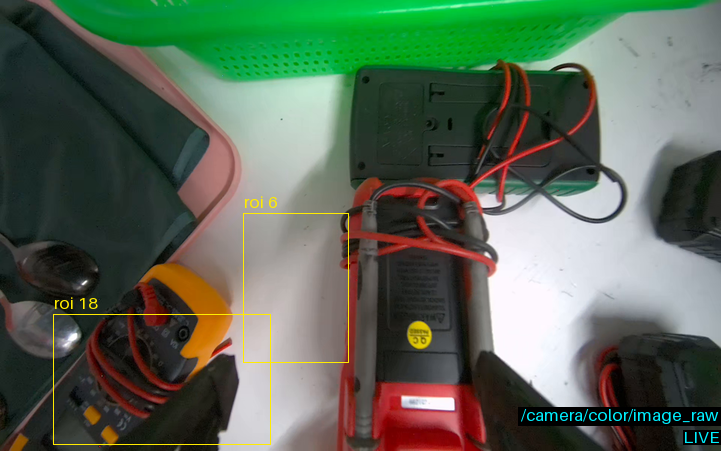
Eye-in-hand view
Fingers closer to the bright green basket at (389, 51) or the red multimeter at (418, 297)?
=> the red multimeter
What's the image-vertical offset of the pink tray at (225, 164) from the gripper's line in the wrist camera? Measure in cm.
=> up: 3.5 centimeters
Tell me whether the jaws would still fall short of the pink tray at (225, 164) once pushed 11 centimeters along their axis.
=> yes
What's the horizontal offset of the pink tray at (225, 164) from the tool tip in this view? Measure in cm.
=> left: 10.5 centimeters
